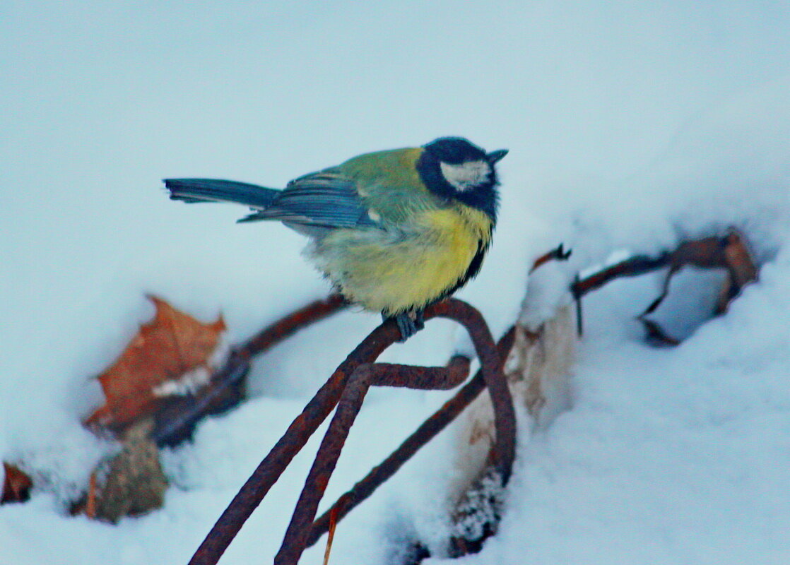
[request] Distance of the great tit from the lens in cm?
[reply] 41.4cm
[request] How far is it from the great tit at pixel (382, 222) over to the spot at pixel (85, 466) in cm?
[reply] 14.3cm
[request] Q: distance between the spot at pixel (679, 256) and the spot at pixel (738, 202) in cm?
[reply] 3.2cm
[request] Can you tell how far the spot at pixel (679, 256) is from the camera in cm?
[reply] 45.0cm
[request] Please report the distance between the lens and the spot at pixel (659, 386). Measure in cm.
[reply] 42.3cm
[request] How far away from the viewer does the spot at pixel (85, 466) sit in cm?
[reply] 41.0cm
[request] How far is the spot at pixel (738, 202) from where the picture was taken in cm?
[reply] 44.6cm
